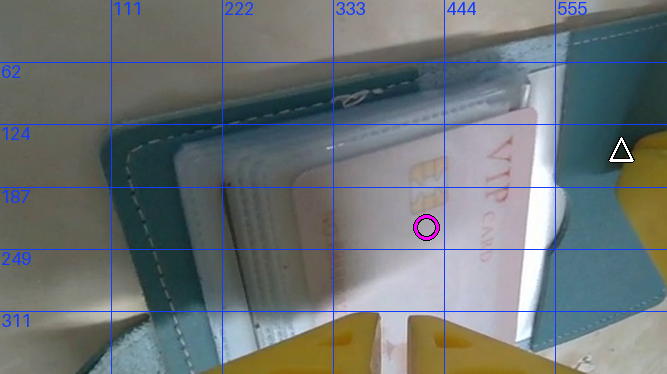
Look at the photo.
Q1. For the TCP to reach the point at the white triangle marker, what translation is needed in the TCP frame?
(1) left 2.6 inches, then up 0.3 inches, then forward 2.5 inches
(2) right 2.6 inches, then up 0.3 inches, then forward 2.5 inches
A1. (2) right 2.6 inches, then up 0.3 inches, then forward 2.5 inches

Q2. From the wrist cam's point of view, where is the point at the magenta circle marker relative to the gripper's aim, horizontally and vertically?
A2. right 0.3 inches, then up 0.4 inches

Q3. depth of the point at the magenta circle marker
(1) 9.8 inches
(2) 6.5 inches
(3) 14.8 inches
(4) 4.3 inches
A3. (4) 4.3 inches

